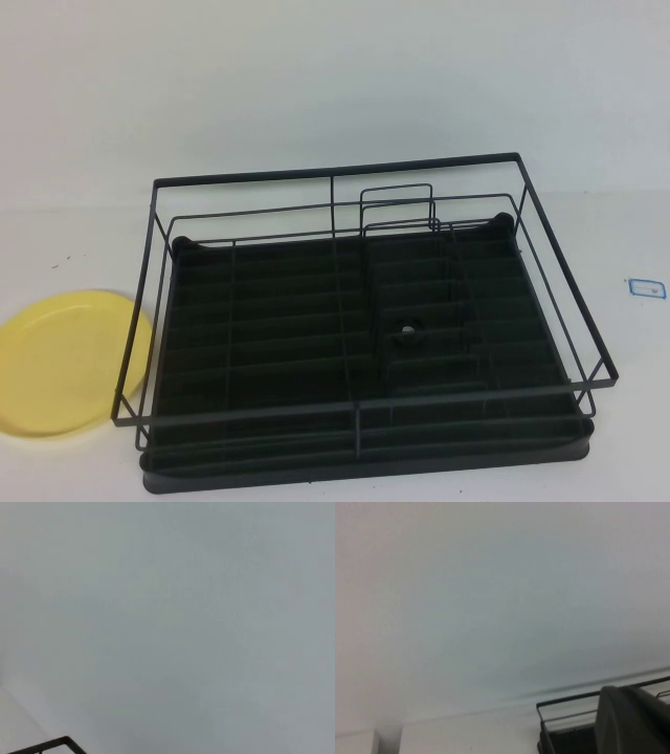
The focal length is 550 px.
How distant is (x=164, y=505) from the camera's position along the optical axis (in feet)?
2.083

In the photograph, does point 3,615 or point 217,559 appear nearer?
point 217,559

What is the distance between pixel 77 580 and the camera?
74.7cm

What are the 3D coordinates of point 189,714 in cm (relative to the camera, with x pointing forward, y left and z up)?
(64.5, -2.6, -10.2)

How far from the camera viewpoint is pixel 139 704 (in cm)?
69.9

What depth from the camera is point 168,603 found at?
64.8 cm

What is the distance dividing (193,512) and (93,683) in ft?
0.920

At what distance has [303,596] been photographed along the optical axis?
21.15 inches

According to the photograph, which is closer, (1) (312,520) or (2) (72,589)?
(1) (312,520)

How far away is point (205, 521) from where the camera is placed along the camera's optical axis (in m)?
0.603

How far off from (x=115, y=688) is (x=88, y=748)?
0.361ft

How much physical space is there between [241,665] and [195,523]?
163mm

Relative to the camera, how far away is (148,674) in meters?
0.682

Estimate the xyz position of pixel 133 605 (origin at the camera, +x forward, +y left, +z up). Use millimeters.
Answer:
(685, 42, 28)

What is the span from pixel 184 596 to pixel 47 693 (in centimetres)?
30.5

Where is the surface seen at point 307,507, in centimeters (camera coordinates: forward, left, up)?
(52.7, -13.1, 11.3)

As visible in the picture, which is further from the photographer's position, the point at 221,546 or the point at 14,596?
the point at 14,596

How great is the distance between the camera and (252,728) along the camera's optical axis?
0.588m

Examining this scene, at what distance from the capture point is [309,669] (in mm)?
539

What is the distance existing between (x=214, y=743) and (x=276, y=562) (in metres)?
0.215

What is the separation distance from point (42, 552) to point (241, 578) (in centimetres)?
33.5
